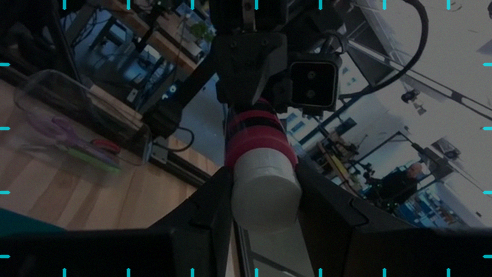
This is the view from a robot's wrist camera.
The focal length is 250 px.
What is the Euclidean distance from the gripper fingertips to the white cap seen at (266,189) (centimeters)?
2.1cm.

